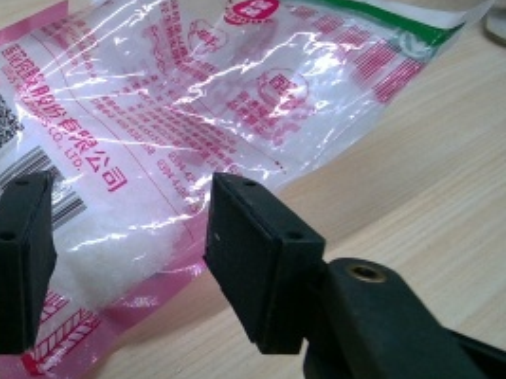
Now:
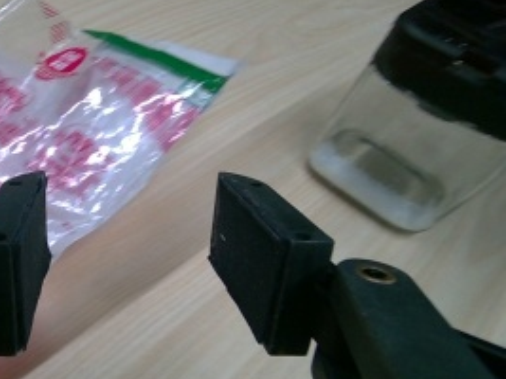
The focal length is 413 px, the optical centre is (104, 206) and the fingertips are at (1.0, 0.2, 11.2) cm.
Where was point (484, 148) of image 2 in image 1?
out of view
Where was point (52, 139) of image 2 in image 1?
[253, 81]
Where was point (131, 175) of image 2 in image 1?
[342, 123]
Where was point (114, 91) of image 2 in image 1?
[316, 39]
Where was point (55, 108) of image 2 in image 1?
[252, 52]
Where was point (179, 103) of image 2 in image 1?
[393, 54]
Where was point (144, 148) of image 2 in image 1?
[356, 97]
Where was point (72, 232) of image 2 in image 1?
[285, 171]
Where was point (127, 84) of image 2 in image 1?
[331, 33]
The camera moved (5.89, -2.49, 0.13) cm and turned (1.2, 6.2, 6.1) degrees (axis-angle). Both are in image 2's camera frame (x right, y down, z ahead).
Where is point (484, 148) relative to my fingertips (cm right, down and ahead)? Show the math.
Same point in image 1: out of view, so can't triangulate
Depth by eye: about 17.4 cm
Right of the camera: about 16.2 cm
Down from the camera: about -2.5 cm
From the fingertips = (right, down, depth) - fingertips = (16.2, -2.5, 17.4) - (1.0, 0.2, 11.2) = (15.2, -2.7, 6.2) cm
Would closing now pinch that exact spot? no
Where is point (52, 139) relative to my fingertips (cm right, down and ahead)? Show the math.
Same point in image 1: (253, 81)
Lens distortion: small
Corrected for the turn = (253, 81) rotated by (-1.2, -6.2, -6.1) degrees = (191, 82)
Shift in x = 191 - 52 = 139 px
Pixels from centre = 191 - 104 = 87 px
Depth = (focal length * move right - pixels from centre * move ahead) / shift = (413 * 5.89 - 87 * 0.13) / 139 = (2432.57 - 11.31) / 139 = 2421.26 / 139 = 17.4 cm
Right of the camera = (x - centre x) * depth / focal length = (52 - 104) * 17.4 / 413 = -2.2 cm
Down from the camera = (y - centre y) * depth / focal length = (139 - 206) * 17.4 / 413 = -2.8 cm
From the fingertips = (right, down, depth) - fingertips = (-2.2, -2.8, 17.4) - (1.0, 0.2, 11.2) = (-3.2, -3.0, 6.2) cm
Would closing now pinch that exact spot? no
